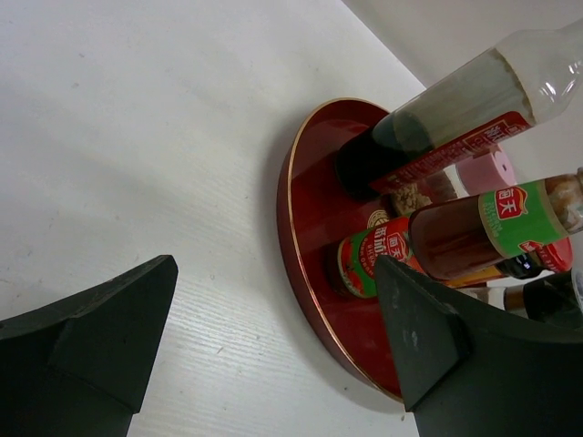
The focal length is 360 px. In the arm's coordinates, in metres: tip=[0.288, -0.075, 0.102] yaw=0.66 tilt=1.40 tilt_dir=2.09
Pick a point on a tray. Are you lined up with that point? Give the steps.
Tray: pixel (310, 237)
Spot straight below the gripper: (182, 304)
Gap right in the picture: about 0.099 m
Gap up in the picture: about 0.070 m
Picture right, in the arm's axes = (cos(yaw), sin(yaw)) = (cos(0.66), sin(0.66)) = (0.790, 0.613)
Picture up, in the arm's axes = (-sin(yaw), cos(yaw)) = (-0.613, 0.790)
Move = gap right * picture right + gap up * picture up = 0.099 * (0.790, 0.613) + 0.070 * (-0.613, 0.790) = (0.035, 0.116) m
New position = tip + move = (0.288, -0.075) + (0.035, 0.116) = (0.323, 0.041) m
Distance to move = sqrt(0.035^2 + 0.116^2) = 0.121 m
Lined up (within 0.02 m)? 0.121 >= 0.02, so no
